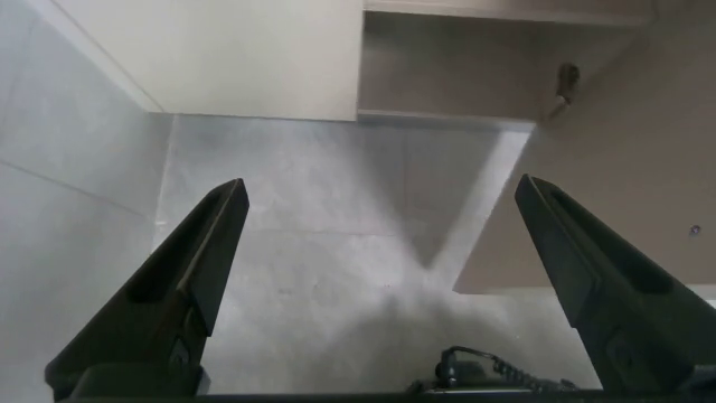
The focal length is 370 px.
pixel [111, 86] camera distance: 63.1 cm
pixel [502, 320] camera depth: 77.4 cm
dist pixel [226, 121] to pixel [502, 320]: 77.4 cm
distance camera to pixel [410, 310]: 77.4 cm
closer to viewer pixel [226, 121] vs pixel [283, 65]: pixel [283, 65]
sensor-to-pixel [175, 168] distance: 82.9 cm
